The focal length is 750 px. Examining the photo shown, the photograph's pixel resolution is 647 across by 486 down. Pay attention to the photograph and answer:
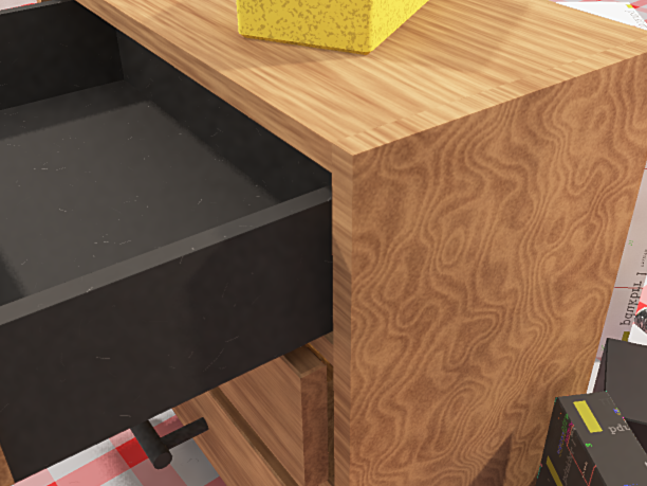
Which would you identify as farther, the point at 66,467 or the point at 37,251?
the point at 66,467

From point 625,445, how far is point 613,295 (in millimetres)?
167

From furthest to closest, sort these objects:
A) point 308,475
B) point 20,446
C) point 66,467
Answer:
point 66,467 → point 308,475 → point 20,446

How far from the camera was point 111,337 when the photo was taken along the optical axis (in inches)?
8.69

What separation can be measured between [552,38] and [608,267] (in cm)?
11.3

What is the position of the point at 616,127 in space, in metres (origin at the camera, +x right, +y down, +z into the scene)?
(0.116, -0.046, 0.297)

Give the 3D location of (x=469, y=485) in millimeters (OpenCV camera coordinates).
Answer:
(72, 120, 371)

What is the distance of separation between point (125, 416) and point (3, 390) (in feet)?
0.141

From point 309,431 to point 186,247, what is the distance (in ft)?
0.357

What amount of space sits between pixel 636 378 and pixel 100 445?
12.57 inches

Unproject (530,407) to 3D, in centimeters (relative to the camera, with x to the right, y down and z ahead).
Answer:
(10.2, 8.1, 37.0)

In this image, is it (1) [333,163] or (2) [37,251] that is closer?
(1) [333,163]

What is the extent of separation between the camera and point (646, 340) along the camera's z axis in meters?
0.532

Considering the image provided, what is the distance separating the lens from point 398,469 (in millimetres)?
321

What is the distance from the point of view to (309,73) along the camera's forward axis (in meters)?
0.273

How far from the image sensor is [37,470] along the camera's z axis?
0.747 ft

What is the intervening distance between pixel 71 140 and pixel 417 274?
0.233 metres

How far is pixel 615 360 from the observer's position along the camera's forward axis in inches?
17.14

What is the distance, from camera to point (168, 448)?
39.9 centimetres

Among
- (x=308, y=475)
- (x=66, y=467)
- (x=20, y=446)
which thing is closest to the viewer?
(x=20, y=446)

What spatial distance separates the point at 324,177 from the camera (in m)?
0.311

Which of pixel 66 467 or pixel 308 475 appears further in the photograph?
pixel 66 467

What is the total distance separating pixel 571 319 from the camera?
1.153 ft
